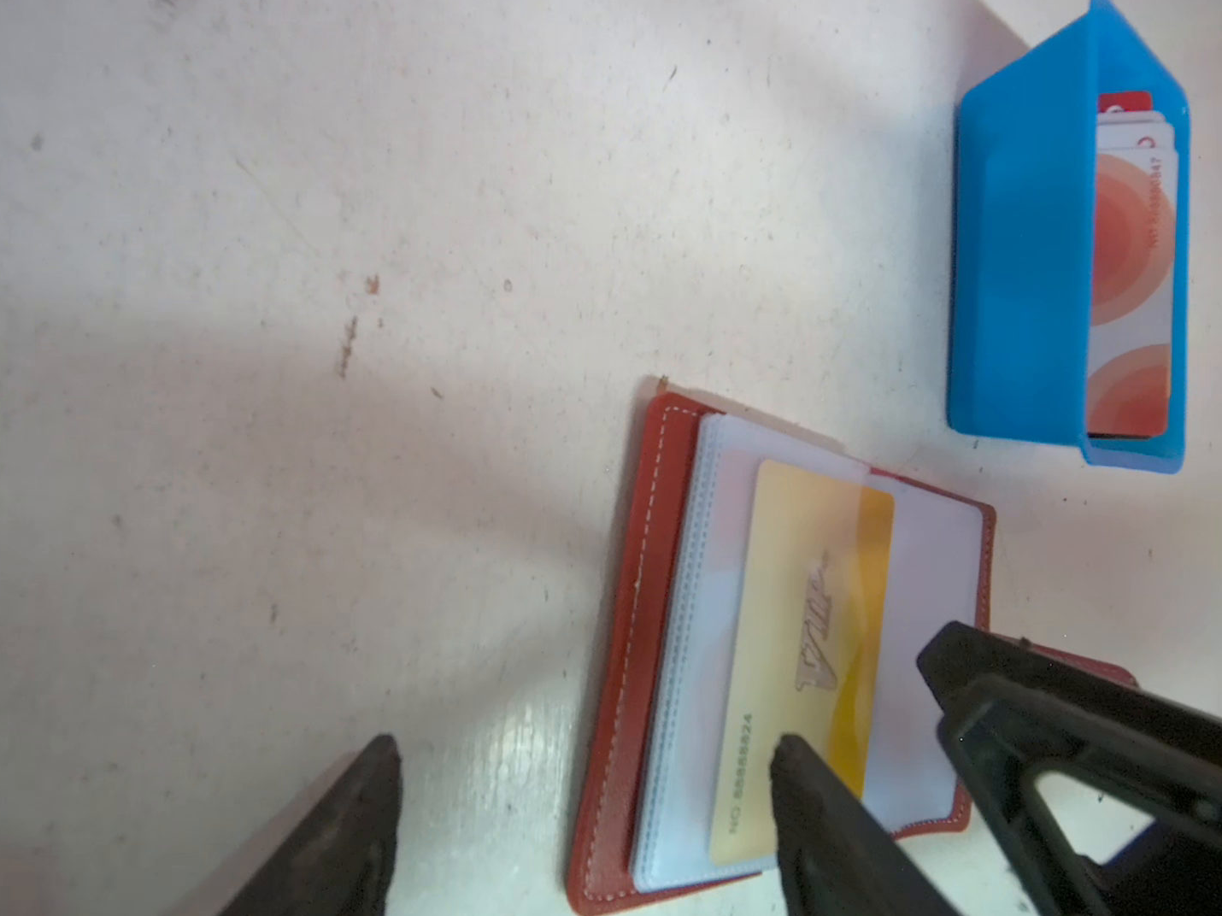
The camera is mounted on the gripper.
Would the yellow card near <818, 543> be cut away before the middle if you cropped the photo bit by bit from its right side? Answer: yes
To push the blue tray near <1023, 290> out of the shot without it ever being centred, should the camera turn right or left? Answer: left
